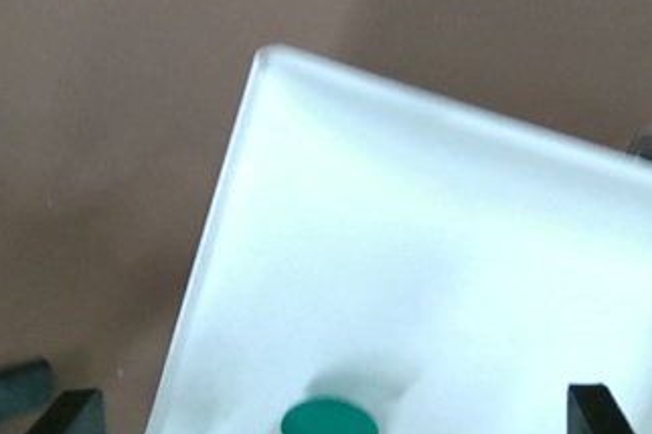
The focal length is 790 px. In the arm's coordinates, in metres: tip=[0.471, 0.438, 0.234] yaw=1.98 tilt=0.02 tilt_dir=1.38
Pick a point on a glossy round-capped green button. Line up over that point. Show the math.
Glossy round-capped green button: pixel (331, 430)
Spot straight below the gripper: (350, 210)
Offset right in the picture: about -0.009 m
Offset up in the picture: about -0.080 m
Picture right, in the arm's axes = (cos(yaw), sin(yaw)) = (cos(1.98), sin(1.98)) = (-0.398, 0.917)
Picture up, in the arm's axes = (-sin(yaw), cos(yaw)) = (-0.917, -0.398)
Move = offset right * picture right + offset up * picture up = -0.009 * (-0.398, 0.917) + (-0.080) * (-0.917, -0.398) = (0.077, 0.024) m
Target = tip + move = (0.471, 0.438) + (0.077, 0.024) = (0.548, 0.462) m
Distance to move = sqrt(0.077^2 + 0.024^2) = 0.081 m
Already lined up (within 0.02 m)? 0.081 >= 0.02, so no
